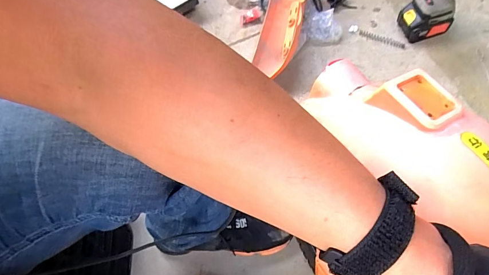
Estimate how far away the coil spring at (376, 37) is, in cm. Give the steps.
Edge pixels: (349, 28), (406, 48)
True span ≈ 15.1 cm
Span in pixels = √((406 − 349)² + (48 − 28)²) = 60 px
Focal length ≈ 320 px
Depth = focal length × true span ÷ span in pixels = 320 × 15.1 ÷ 60 = 80.5 cm
